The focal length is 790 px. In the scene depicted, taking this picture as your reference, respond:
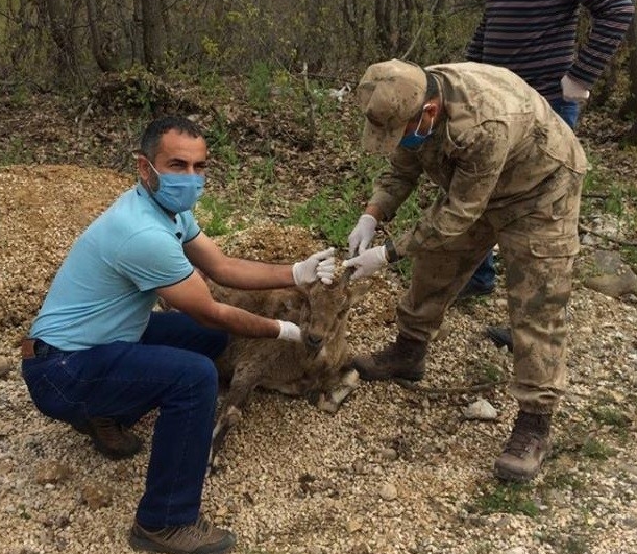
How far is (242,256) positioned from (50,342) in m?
2.15

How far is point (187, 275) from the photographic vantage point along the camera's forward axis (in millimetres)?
3233

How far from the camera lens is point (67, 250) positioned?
5547mm

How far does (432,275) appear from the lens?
14.0 ft

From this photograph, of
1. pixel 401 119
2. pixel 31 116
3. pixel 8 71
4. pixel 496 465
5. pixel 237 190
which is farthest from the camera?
pixel 8 71

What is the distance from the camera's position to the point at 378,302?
211 inches

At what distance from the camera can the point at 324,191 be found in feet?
22.6

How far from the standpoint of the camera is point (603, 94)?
9787mm

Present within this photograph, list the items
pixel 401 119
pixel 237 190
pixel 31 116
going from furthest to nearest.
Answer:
pixel 31 116
pixel 237 190
pixel 401 119

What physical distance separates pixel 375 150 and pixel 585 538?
194 cm

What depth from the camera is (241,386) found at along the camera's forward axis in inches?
161

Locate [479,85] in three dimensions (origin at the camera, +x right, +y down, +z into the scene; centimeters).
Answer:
(70, -83, 343)

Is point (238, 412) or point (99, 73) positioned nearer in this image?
point (238, 412)

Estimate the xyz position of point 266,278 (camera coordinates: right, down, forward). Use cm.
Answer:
(-26, 1, 392)

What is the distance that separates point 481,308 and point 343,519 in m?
2.27

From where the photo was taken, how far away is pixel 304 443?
4.09 metres

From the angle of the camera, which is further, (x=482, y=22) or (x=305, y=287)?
(x=482, y=22)

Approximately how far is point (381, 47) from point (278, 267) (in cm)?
855

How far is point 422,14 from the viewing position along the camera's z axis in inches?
383

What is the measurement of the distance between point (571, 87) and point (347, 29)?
9.10 metres

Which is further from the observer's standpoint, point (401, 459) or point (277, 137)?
point (277, 137)

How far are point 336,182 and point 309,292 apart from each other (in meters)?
3.33

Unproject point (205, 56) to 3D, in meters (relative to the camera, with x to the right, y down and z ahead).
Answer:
(-1.56, -3.05, 11.02)
